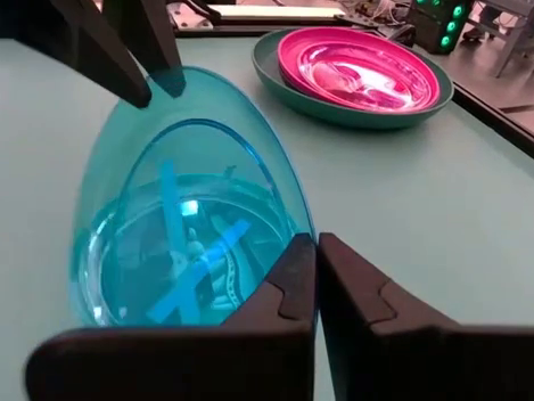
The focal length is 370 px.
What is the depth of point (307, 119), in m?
0.417
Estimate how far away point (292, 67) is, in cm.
42.6
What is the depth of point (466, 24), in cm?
357.5
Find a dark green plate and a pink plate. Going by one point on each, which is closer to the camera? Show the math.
Dark green plate: pixel (352, 117), depth ~ 38.5 cm
Pink plate: pixel (362, 72), depth ~ 45.5 cm
Comparison: 38.5 < 45.5
Answer: dark green plate
